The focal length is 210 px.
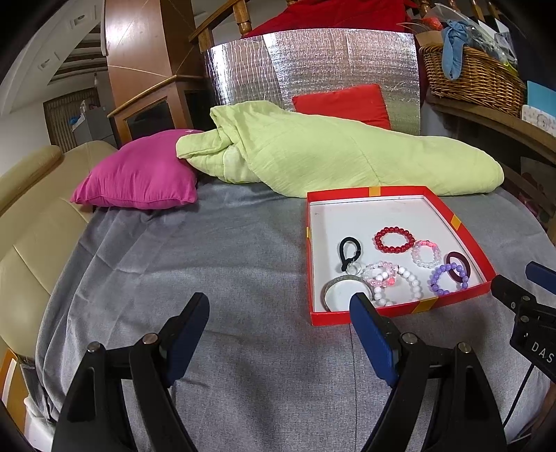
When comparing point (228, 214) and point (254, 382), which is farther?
point (228, 214)

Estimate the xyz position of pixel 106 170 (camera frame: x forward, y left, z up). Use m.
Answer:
(0.417, 0.465, 0.186)

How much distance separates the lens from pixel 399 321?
203 mm

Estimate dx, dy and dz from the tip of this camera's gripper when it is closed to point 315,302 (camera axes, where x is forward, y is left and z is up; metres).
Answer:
(0.121, -0.046, -0.043)

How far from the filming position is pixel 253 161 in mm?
424

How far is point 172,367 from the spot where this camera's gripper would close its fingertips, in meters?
0.080

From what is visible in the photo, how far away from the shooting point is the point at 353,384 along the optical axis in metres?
0.166

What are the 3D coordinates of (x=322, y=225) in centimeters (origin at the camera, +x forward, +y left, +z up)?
(36.9, -7.9, 2.4)

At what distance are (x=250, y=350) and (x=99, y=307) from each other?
335 millimetres

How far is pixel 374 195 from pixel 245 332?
349 millimetres

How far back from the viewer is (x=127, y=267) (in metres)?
0.392

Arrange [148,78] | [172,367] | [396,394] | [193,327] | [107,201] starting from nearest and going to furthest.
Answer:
[396,394] → [172,367] → [193,327] → [107,201] → [148,78]

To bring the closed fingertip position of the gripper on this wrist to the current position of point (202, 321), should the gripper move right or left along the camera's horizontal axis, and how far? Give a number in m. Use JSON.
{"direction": "left", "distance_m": 0.038}

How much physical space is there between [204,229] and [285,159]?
228 mm

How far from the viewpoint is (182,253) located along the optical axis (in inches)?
15.15

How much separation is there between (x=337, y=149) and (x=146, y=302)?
46.3 centimetres

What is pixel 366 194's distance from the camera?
400mm

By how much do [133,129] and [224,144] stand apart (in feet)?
2.426

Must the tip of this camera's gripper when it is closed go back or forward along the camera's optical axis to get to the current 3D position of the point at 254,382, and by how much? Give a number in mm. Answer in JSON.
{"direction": "forward", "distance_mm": 53}

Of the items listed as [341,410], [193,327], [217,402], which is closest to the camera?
[193,327]

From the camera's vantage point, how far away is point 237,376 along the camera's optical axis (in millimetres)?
191

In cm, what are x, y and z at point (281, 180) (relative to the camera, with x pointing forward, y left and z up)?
(44.3, -0.8, 12.3)

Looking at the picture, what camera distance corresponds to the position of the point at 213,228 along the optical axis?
44.0 centimetres

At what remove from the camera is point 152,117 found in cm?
73.8

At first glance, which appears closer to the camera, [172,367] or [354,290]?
[172,367]

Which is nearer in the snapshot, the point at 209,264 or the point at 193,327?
the point at 193,327

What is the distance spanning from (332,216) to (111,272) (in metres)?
0.508
